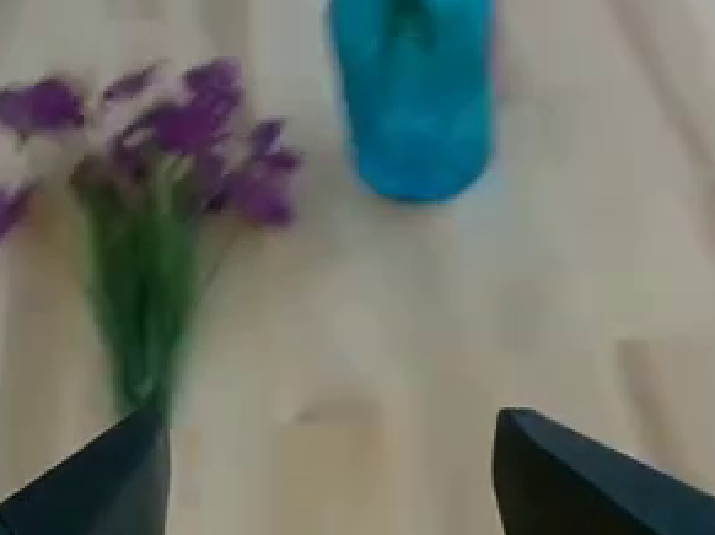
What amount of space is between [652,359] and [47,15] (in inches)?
15.71

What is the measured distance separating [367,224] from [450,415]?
0.322 feet

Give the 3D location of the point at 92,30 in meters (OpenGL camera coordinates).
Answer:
(-0.159, 0.141, -0.468)

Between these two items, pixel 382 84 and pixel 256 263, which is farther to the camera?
pixel 256 263

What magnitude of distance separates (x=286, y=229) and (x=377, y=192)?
4.4 cm

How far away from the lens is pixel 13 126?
355mm

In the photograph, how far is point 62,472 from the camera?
0.080m

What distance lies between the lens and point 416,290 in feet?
1.093

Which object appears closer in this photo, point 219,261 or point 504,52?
point 219,261

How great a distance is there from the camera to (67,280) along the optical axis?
0.362 m

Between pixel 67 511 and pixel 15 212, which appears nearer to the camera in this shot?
pixel 67 511

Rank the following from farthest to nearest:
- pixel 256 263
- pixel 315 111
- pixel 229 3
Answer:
pixel 229 3 > pixel 315 111 > pixel 256 263

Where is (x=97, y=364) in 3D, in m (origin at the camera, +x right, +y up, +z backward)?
(-0.113, -0.042, -0.333)

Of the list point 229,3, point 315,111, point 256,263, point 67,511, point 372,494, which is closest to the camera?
point 67,511

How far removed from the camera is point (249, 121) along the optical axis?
0.404 meters

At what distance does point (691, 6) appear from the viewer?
40.1 cm

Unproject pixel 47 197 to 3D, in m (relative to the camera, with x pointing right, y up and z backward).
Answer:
(-0.158, 0.036, -0.393)

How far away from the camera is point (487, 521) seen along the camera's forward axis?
0.277 meters

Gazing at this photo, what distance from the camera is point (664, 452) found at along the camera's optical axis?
0.927ft

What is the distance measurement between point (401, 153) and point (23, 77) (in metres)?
0.251

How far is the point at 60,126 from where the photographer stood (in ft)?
1.255

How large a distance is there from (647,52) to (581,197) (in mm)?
90

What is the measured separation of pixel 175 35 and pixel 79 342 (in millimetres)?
200
